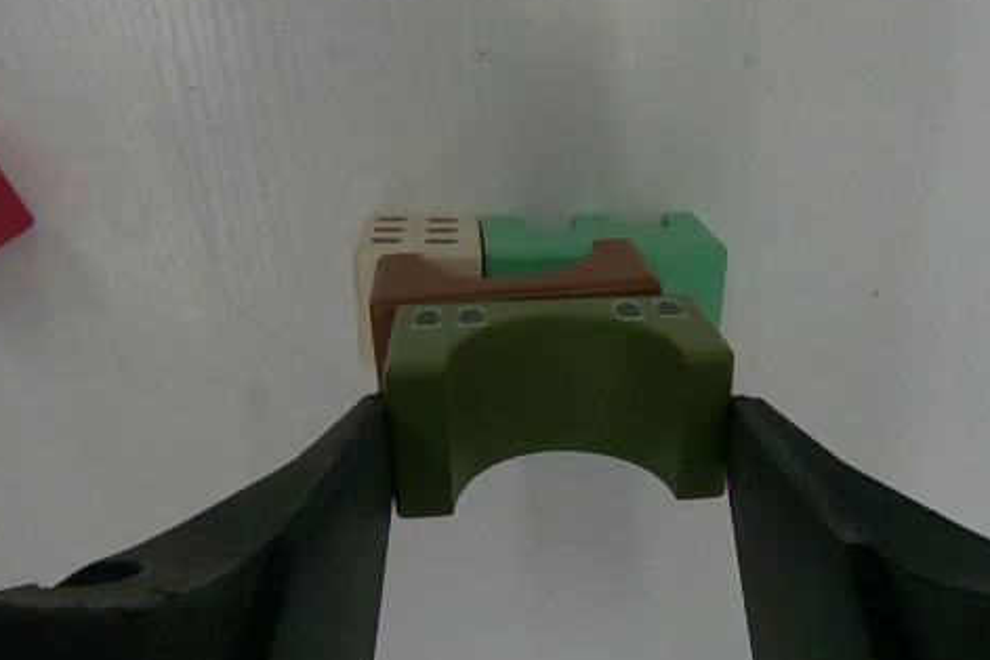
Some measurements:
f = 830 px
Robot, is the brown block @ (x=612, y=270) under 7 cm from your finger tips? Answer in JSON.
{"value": true}

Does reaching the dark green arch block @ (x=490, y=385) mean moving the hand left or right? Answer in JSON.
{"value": "left"}

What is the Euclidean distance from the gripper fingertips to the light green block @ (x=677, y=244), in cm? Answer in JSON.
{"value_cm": 6.7}

